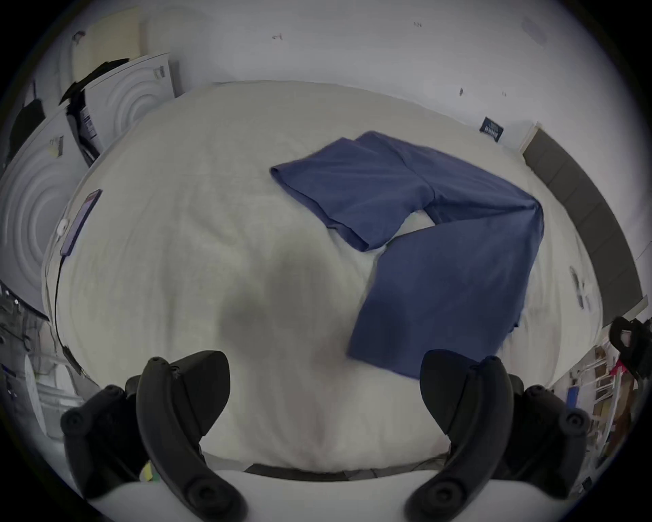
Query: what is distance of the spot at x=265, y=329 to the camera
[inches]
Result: 6.5
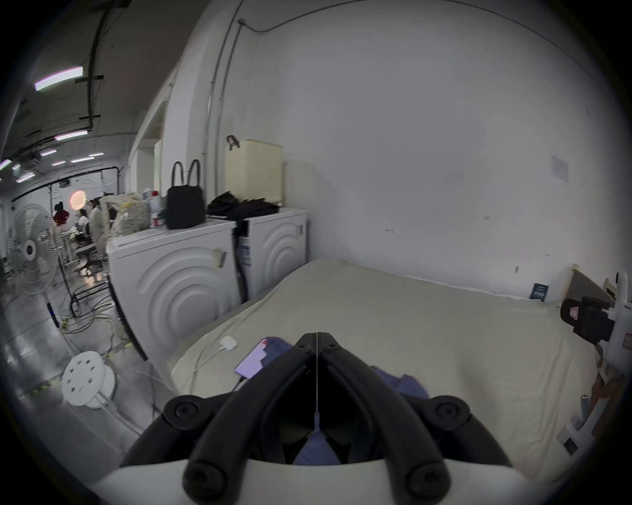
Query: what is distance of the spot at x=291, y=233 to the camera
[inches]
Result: 48.5
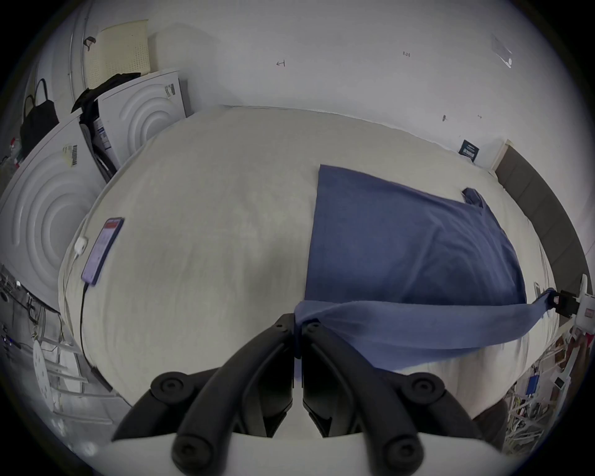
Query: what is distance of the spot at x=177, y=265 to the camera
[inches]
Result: 8.8
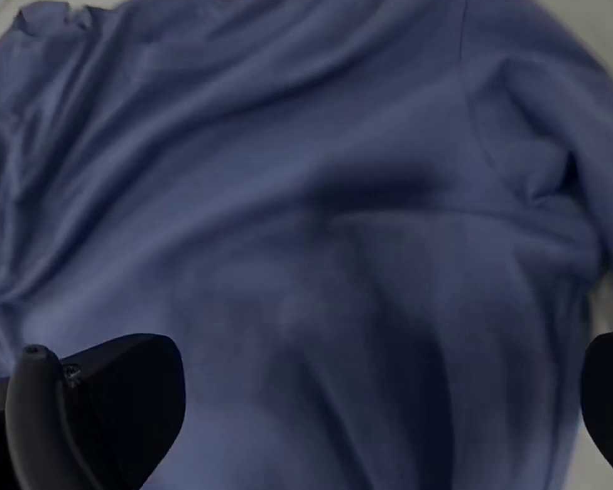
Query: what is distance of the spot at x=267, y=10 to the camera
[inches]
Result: 6.2
